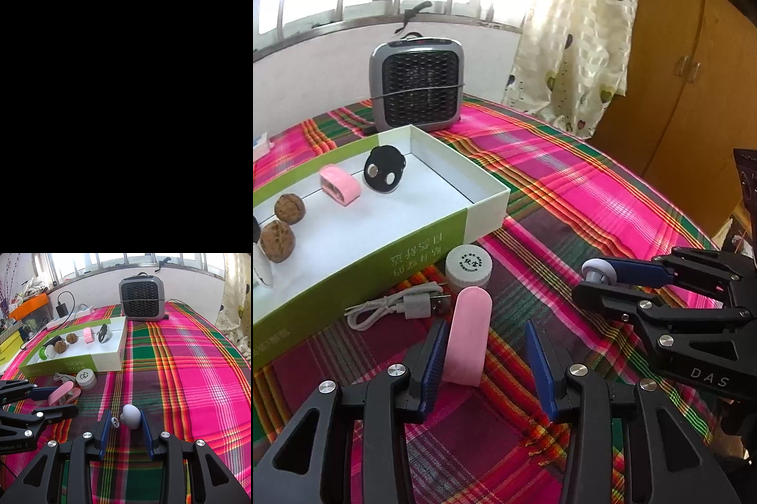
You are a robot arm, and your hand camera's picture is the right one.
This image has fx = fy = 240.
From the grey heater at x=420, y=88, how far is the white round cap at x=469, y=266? 23.4 cm.
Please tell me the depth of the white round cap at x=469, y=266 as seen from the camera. 13.1 cm.
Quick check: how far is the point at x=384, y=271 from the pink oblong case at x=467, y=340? 5.7 cm.
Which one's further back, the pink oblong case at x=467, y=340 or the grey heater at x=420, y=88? The grey heater.
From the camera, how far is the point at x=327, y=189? 16.4 cm.
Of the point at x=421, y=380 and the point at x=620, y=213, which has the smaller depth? The point at x=421, y=380.
